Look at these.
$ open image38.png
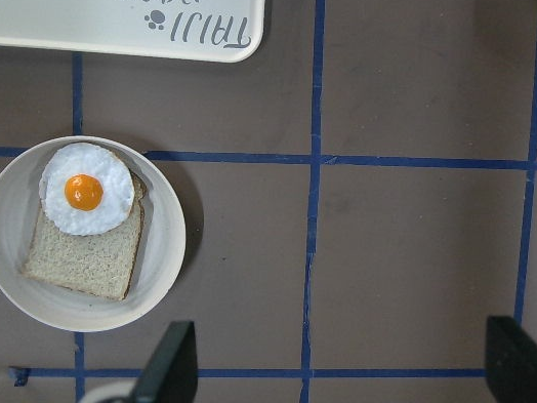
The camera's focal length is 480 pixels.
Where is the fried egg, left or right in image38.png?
left
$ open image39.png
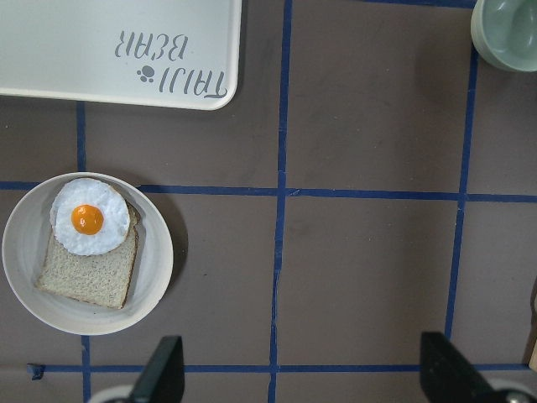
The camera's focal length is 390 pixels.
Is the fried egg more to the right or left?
left
